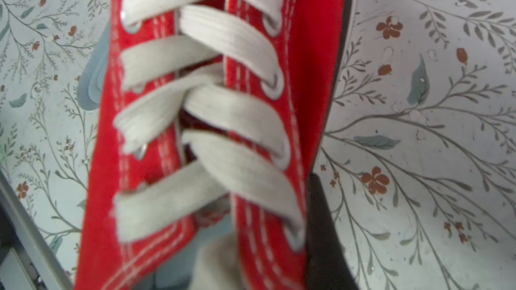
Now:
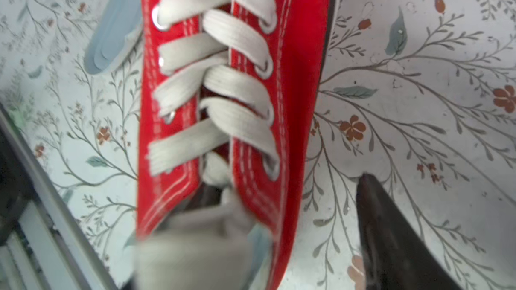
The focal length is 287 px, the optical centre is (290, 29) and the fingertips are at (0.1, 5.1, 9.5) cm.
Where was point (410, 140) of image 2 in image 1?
[436, 196]
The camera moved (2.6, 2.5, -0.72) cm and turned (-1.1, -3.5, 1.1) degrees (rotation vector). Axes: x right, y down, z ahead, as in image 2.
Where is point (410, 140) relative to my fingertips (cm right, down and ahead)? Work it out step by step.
Match in image 1: (436, 196)
Lens distortion: small
Without the rotation = (436, 196) rotated by (1.1, 3.5, -1.1) degrees = (460, 191)
Shift in y = 191 - 140 = 51 px
Pixels from centre = 191 - 29 = 162 px
Depth = (focal length · move down - pixels from centre · move ahead) / shift = (287 · 2.5 - 162 · (-0.72)) / 51 = (717.5 - (-116.64)) / 51 = 834.14 / 51 = 16.4 cm
Right of the camera ≈ 6.9 cm
Down from the camera ≈ 5.9 cm
From the fingertips = (right, down, depth) - fingertips = (6.9, 5.9, 16.4) - (0.1, 5.1, 9.5) = (6.8, 0.8, 6.9) cm
Between the fingers? no
